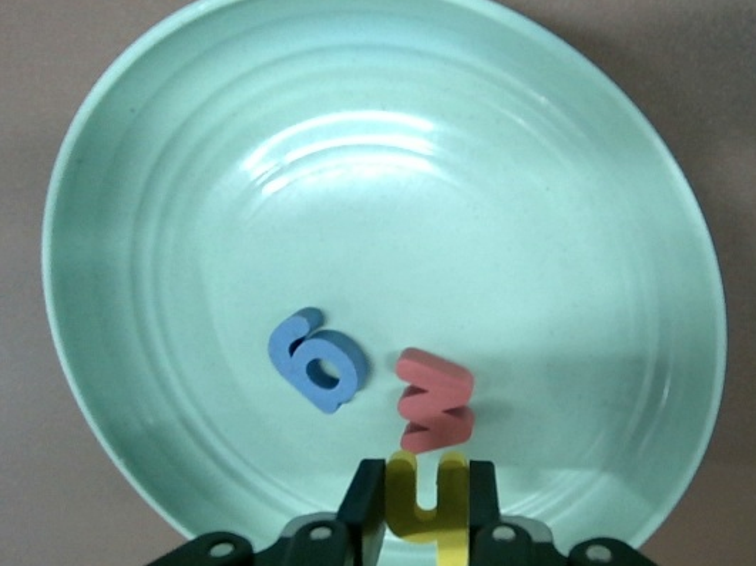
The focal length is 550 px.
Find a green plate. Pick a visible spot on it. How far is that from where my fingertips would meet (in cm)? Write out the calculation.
Where the fingertips would meet: pixel (425, 508), depth ≈ 16.4 cm
Green plate: pixel (171, 167), depth ≈ 16.2 cm
Ahead = object depth − fingertip depth = 16.2 − 16.4 = -0.2 cm
Right of the fingertips ≈ -7.5 cm
Down from the fingertips ≈ -10.2 cm
Straight-line distance = √(ahead² + right² + down²) = √((-0.2)² + (-7.5)² + (-10.2)²) = 12.7 cm
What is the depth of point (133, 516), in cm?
23.1
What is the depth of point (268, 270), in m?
0.17
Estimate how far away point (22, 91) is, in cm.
17.3
